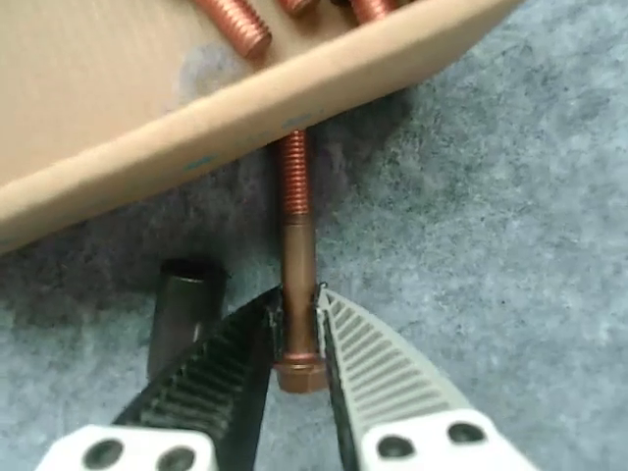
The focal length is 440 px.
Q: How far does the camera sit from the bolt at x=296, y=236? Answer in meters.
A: I'd estimate 0.120 meters.
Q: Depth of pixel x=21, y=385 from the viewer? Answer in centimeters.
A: 13.8 centimeters.
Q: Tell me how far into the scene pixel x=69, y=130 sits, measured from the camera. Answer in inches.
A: About 4.8 inches.
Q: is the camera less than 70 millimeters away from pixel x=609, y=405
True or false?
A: false
